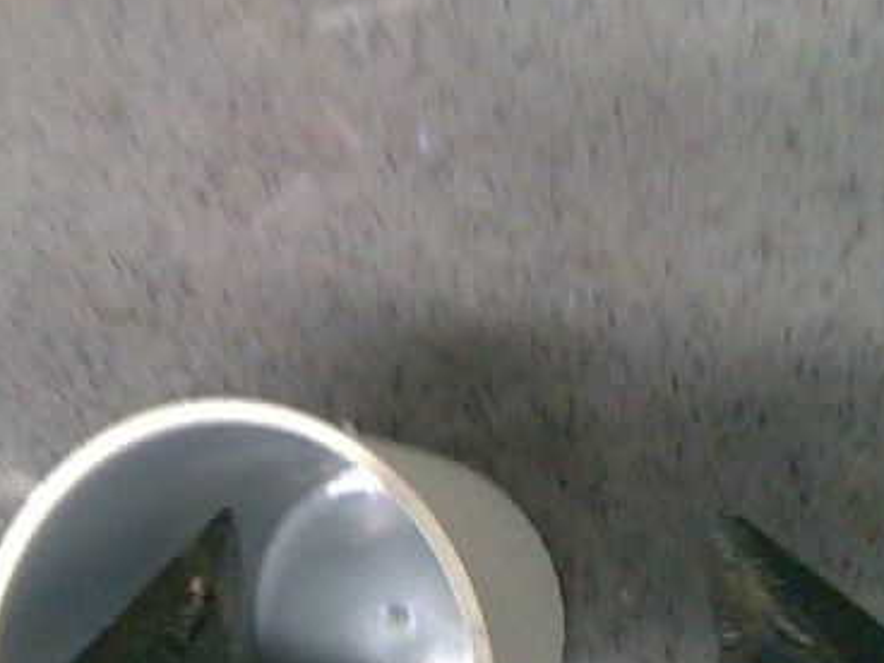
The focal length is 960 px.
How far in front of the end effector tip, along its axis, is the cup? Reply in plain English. The along-axis distance from the fingertips to the cup works out to 0.074 meters.
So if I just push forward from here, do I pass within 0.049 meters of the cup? no
